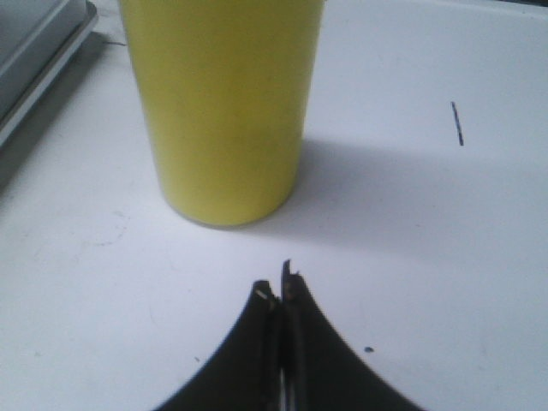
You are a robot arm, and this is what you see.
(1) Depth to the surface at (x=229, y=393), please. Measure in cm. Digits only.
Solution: 6.5
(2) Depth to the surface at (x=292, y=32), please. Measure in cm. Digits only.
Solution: 12.2
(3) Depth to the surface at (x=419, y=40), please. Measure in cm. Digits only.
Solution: 29.8
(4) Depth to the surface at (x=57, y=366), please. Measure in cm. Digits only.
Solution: 13.8
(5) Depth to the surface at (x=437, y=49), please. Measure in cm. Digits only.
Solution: 29.2
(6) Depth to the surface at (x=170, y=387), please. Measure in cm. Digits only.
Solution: 13.6
